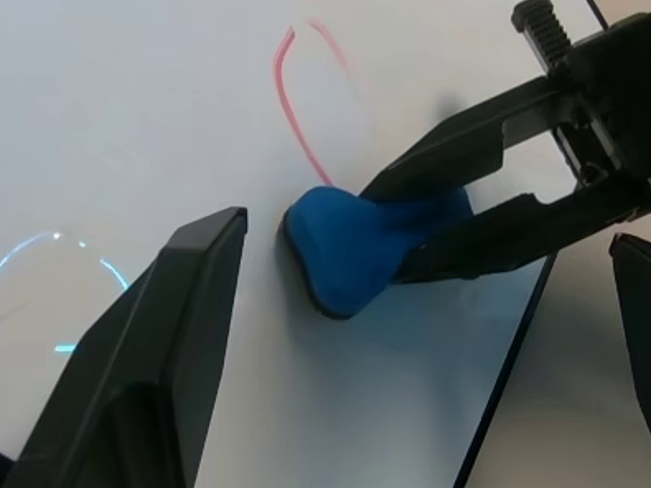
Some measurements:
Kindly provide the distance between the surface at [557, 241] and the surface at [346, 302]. 2.8 in.
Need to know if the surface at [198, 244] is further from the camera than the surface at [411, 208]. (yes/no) No.
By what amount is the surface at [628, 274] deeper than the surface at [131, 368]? 1.3 in.
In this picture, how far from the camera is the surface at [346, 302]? 8.5 in.
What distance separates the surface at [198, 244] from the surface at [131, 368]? 1.1 in.
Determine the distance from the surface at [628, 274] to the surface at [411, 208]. 4.5 in.
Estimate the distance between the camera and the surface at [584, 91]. 7.1 in.
